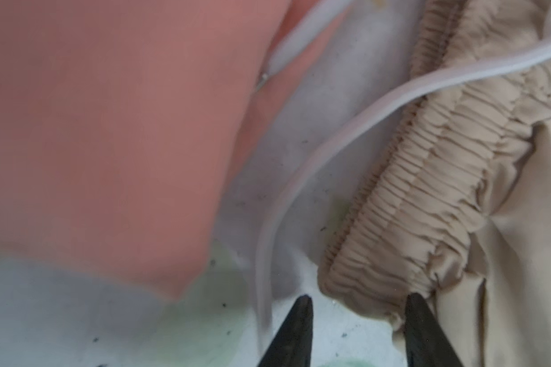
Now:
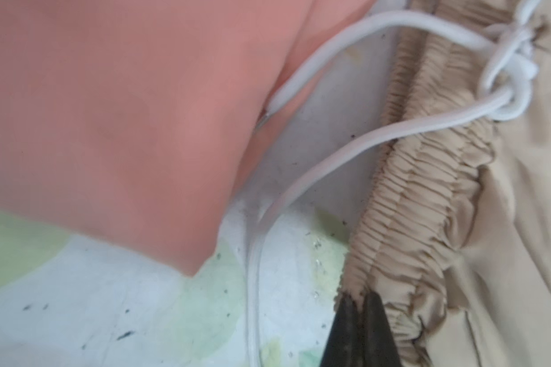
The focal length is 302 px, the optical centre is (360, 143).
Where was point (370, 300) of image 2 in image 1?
moved
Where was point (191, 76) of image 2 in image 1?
[157, 9]
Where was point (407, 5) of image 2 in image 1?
out of view
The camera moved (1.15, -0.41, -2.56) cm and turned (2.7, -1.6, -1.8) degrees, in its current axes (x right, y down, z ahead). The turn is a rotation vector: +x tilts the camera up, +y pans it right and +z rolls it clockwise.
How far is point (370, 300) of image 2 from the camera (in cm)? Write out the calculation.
Same point in image 1: it moved, so can't triangulate
Depth ~ 8.8 cm
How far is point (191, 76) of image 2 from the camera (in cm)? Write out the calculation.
Same point in image 1: (157, 9)
Lens distortion: small, but non-square pixels can throw off triangulation
Depth ~ 8.2 cm
